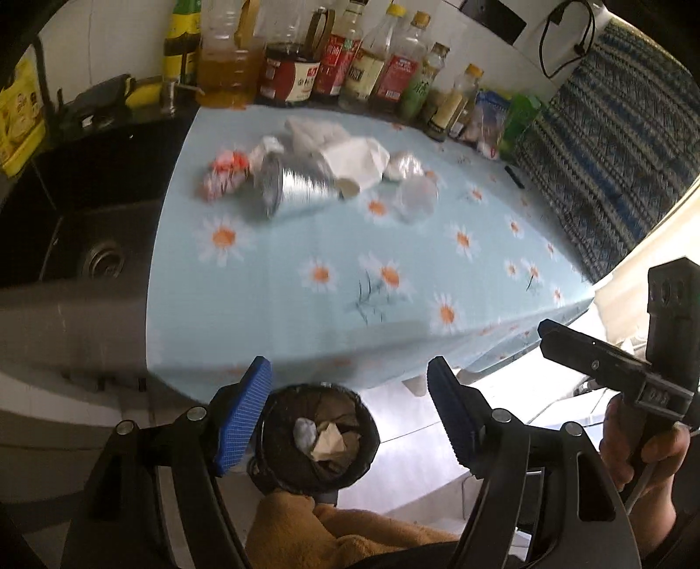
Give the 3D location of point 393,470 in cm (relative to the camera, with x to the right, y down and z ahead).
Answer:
(18.1, 76.5, 97.2)

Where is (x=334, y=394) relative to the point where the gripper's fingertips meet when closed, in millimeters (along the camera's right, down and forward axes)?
(-37, 187, 430)

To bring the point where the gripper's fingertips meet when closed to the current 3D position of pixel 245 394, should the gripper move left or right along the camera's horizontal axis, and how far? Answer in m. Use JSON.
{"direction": "left", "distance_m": 0.038}

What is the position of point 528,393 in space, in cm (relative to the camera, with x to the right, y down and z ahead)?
(111.1, 63.4, 134.7)

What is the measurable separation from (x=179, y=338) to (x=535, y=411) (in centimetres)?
187.4

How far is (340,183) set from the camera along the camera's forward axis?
0.306m

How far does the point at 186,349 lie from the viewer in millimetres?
185

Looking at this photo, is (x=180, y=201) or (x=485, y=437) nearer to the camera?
(x=485, y=437)

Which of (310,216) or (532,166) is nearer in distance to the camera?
(310,216)

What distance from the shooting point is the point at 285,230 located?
0.879 feet

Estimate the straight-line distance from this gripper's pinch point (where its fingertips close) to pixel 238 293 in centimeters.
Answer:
13.9

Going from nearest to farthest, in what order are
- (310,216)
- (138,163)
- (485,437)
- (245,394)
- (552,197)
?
(485,437) → (245,394) → (310,216) → (138,163) → (552,197)

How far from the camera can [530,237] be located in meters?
0.456

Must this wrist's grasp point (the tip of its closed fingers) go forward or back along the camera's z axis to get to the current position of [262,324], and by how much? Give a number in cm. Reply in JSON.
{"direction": "forward", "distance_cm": 8.7}

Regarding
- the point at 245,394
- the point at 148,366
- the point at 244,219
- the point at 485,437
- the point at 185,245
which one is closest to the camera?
the point at 485,437

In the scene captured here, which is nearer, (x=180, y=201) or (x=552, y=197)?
(x=180, y=201)

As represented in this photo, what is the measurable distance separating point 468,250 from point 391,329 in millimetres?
185

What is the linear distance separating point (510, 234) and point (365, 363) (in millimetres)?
347

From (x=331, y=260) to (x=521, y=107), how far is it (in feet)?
2.317

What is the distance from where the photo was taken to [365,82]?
385 mm

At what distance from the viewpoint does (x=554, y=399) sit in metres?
1.405

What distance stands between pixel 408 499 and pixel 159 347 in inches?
47.70

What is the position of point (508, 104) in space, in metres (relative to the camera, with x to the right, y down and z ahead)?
(0.410, -0.490, 0.491)

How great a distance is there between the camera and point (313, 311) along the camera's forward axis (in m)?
0.239

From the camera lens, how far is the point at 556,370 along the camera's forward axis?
1.522 meters

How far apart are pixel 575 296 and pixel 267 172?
0.612 m

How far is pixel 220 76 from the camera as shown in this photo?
29.2cm
